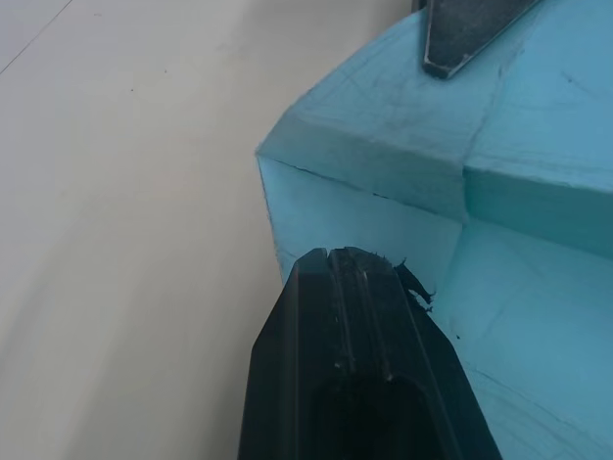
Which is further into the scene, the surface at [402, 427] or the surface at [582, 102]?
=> The surface at [582, 102] is deeper.
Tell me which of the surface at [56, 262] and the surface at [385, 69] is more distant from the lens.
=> That's the surface at [56, 262].
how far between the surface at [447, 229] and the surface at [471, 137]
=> 0.9 in or so.
